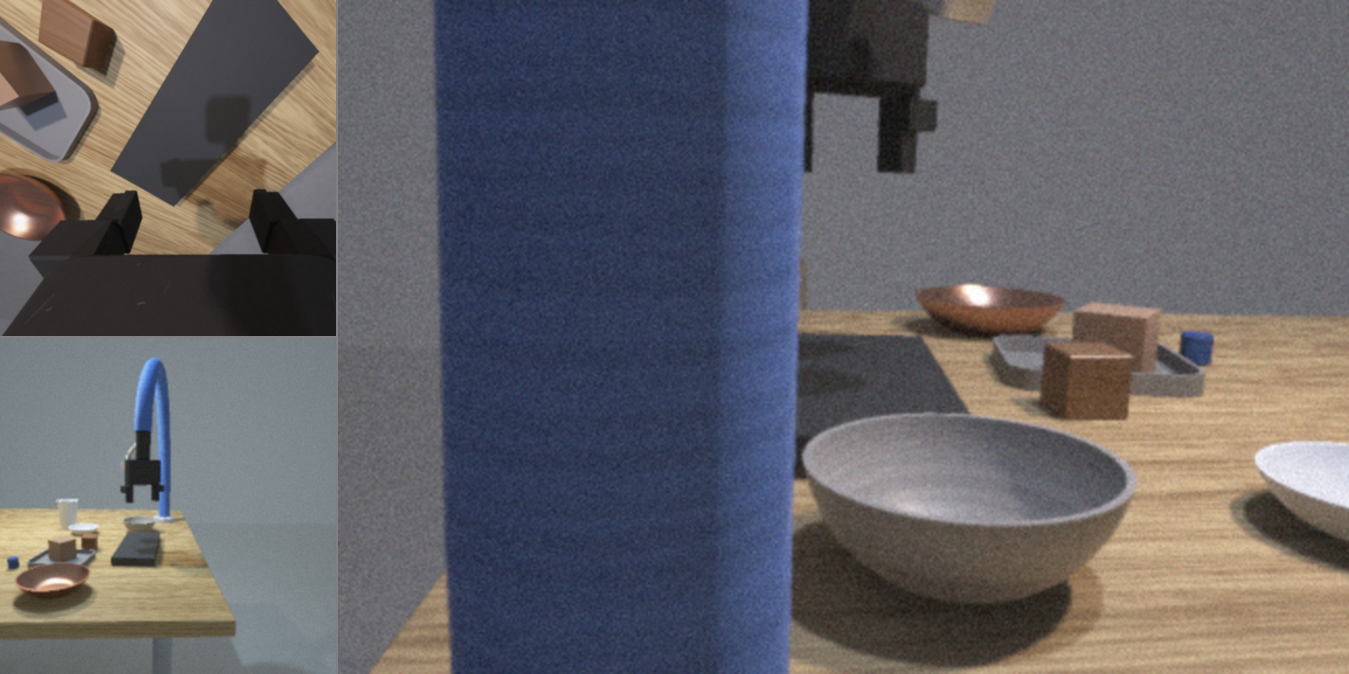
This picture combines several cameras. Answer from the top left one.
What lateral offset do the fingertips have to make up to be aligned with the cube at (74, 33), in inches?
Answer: 4.1 inches to the left.
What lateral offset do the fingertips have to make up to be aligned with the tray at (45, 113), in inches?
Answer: 7.4 inches to the left.
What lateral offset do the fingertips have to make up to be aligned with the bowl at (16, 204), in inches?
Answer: 11.8 inches to the left.
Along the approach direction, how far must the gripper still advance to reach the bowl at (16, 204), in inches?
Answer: The bowl at (16, 204) is 5.6 inches ahead.
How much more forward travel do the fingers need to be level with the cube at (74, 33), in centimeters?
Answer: The cube at (74, 33): 10.1 centimeters.
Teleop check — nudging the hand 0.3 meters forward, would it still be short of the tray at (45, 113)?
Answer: No
